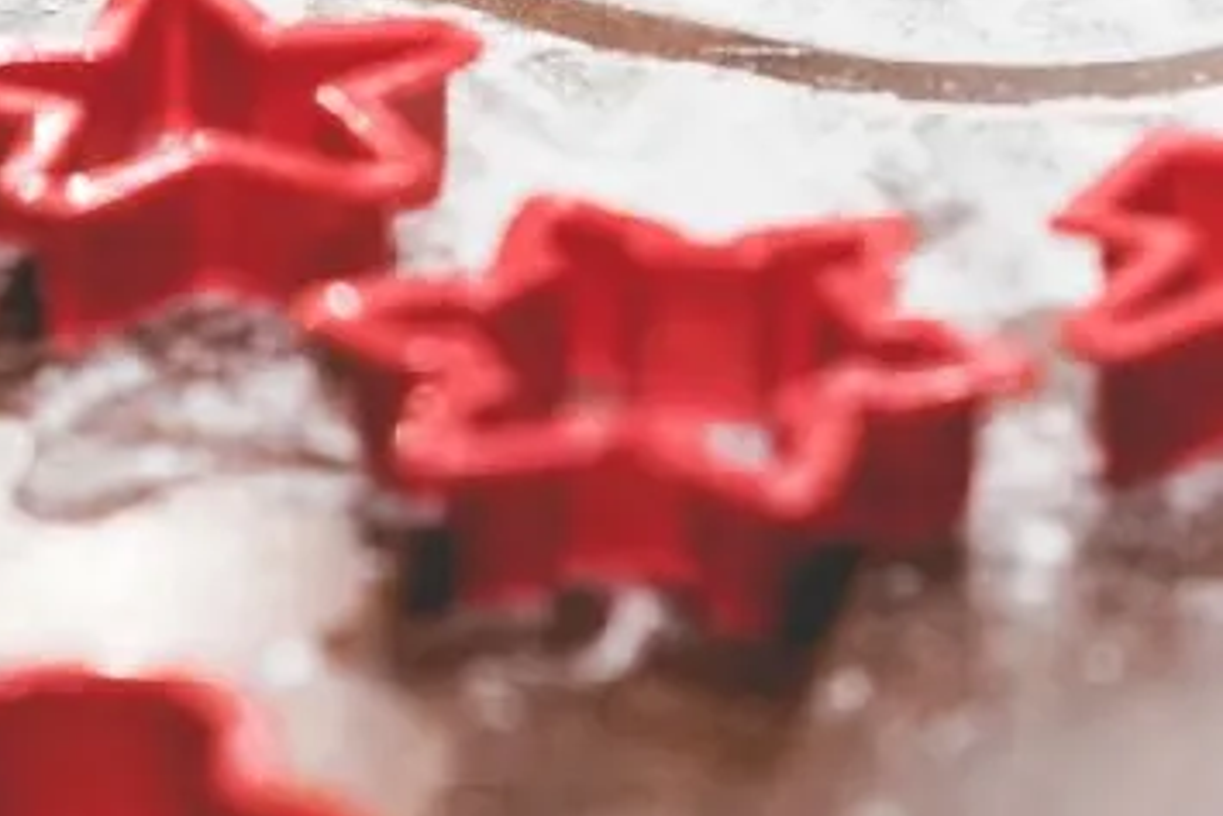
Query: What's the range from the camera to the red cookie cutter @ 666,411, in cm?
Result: 58
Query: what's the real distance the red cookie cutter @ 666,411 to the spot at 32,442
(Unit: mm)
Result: 67
